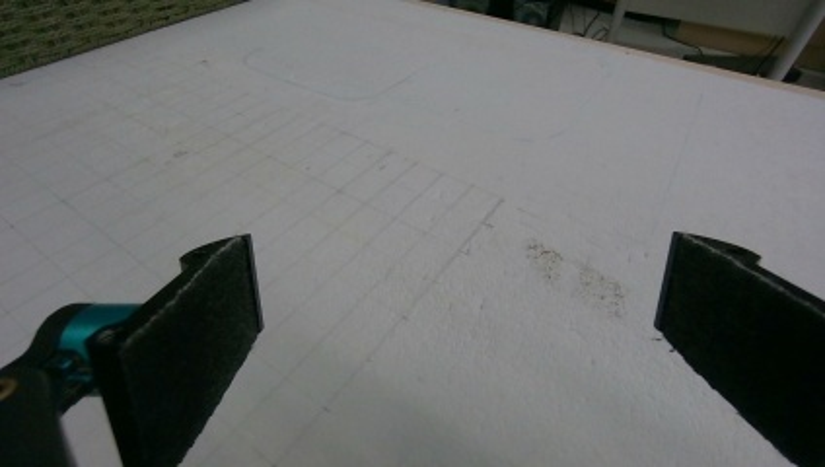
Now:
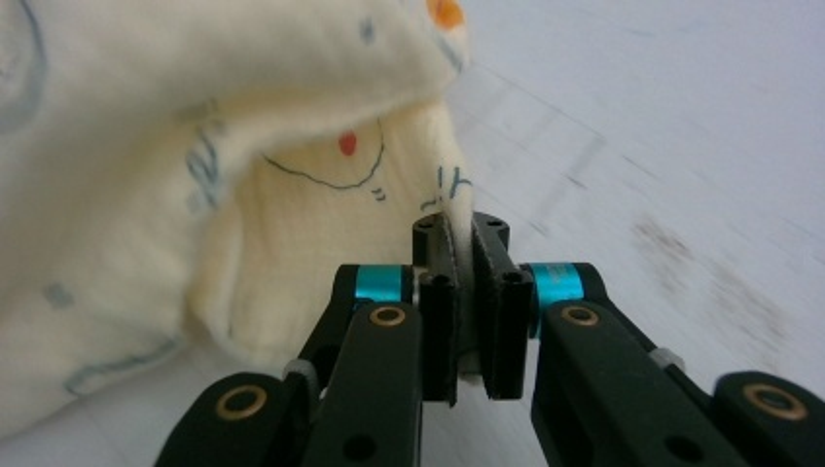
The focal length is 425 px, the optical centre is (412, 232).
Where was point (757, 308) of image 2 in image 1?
[607, 284]
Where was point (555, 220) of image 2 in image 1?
[475, 246]
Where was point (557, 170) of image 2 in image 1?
[474, 219]
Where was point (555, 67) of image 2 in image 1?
[470, 162]
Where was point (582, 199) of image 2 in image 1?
[491, 233]
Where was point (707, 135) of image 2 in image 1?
[570, 192]
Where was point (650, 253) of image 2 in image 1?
[537, 260]
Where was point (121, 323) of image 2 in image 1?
hidden
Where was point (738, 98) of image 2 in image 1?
[588, 171]
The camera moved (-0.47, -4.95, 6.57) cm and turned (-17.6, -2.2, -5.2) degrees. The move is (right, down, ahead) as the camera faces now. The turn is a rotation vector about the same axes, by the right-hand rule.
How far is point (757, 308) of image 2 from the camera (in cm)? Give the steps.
Match in image 1: (607, 284)
Lens distortion: small
Without the rotation = (607, 284) rotated by (17.6, 2.2, 5.2) degrees = (628, 171)
Shift in y = 171 - 308 = -137 px
Pixels from centre = 171 - 232 = -61 px
Depth = (focal length · move down - pixels from centre · move ahead) / shift = (425 · (-4.95) - (-61) · 6.57) / (-137) = (-2103.75 - (-400.77)) / (-137) = -1702.98 / (-137) = 12.4 cm
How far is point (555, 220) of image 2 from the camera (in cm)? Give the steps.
Match in image 1: (475, 246)
Lens distortion: small
Without the rotation = (475, 246) rotated by (17.6, 2.2, 5.2) degrees = (499, 119)
Shift in y = 119 - 220 = -101 px
Pixels from centre = 119 - 232 = -113 px
Depth = (focal length · move down - pixels from centre · move ahead) / shift = (425 · (-4.95) - (-113) · 6.57) / (-101) = (-2103.75 - (-742.41)) / (-101) = -1361.34 / (-101) = 13.5 cm
